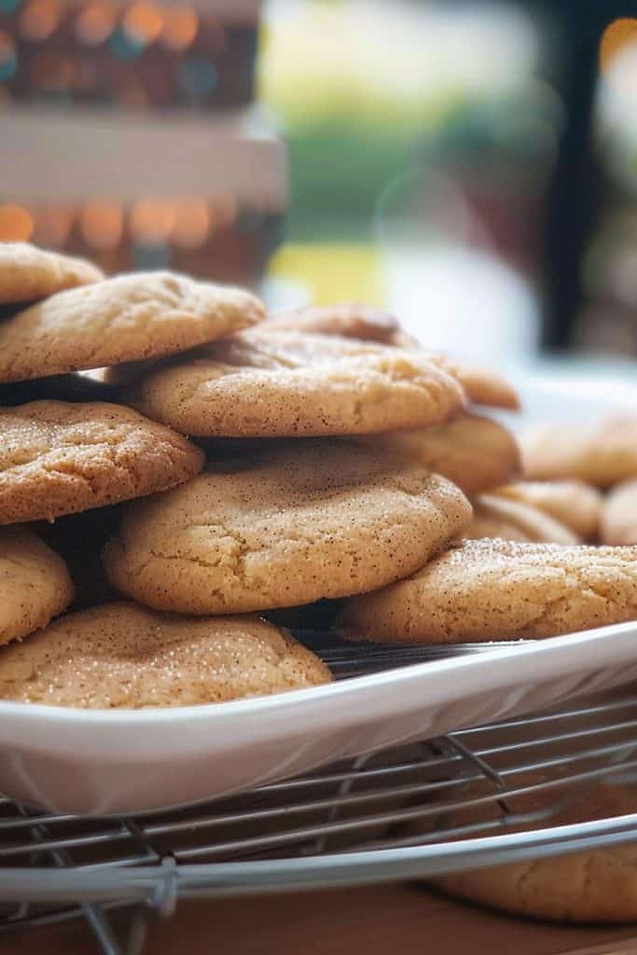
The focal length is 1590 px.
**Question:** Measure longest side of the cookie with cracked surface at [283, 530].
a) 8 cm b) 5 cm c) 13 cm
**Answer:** a)

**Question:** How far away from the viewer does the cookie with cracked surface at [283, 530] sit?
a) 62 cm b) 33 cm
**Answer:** b)

